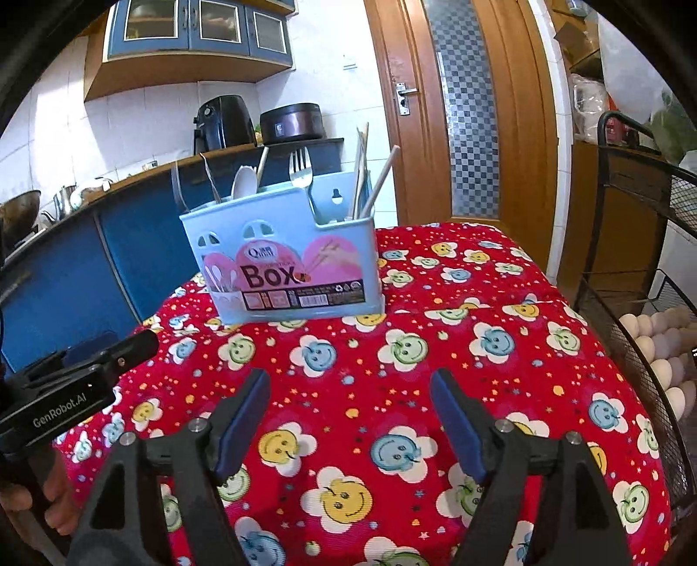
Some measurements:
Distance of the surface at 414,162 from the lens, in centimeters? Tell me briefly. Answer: From where the picture was taken, the surface at 414,162 is about 117.2 cm away.
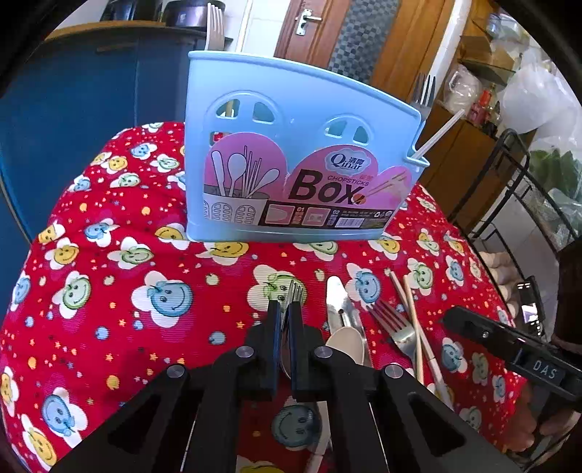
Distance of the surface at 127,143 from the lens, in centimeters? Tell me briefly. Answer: From where the picture was taken, the surface at 127,143 is about 24.4 cm away.
